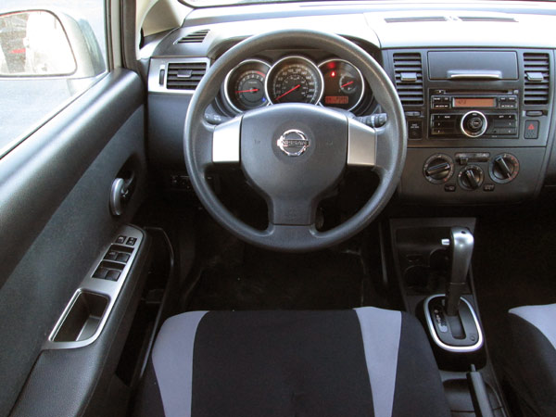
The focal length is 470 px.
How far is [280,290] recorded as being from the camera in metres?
2.01

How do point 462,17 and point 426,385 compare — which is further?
point 462,17

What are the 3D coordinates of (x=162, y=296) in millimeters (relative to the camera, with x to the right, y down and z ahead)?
(-405, 311, 1639)

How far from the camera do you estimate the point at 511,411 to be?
1424mm

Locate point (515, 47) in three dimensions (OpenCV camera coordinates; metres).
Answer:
(0.74, -0.50, 1.45)

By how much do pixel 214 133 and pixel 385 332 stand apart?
0.67 m

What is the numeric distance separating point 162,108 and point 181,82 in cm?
11

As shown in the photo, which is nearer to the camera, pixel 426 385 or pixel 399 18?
pixel 426 385

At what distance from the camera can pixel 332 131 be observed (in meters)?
1.18

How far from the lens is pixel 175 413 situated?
97 cm

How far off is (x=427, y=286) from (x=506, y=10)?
3.60 ft

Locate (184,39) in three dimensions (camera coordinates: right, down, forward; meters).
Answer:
(-0.32, -0.58, 1.60)

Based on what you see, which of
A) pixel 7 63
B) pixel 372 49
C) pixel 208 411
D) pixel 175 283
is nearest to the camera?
pixel 208 411

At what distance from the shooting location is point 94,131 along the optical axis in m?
1.21

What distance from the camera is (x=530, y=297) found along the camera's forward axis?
1881 mm

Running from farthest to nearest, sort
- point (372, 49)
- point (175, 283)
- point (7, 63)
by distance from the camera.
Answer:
point (175, 283) > point (372, 49) > point (7, 63)

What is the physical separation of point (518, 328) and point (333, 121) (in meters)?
0.73

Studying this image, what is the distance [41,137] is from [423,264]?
52.3 inches

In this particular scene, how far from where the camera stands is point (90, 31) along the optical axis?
1.47m

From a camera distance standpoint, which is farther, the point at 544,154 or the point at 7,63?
the point at 544,154

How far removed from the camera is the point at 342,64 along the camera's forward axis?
1.44 m

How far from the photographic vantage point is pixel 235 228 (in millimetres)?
1197

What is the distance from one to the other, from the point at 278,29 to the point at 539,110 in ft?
2.89
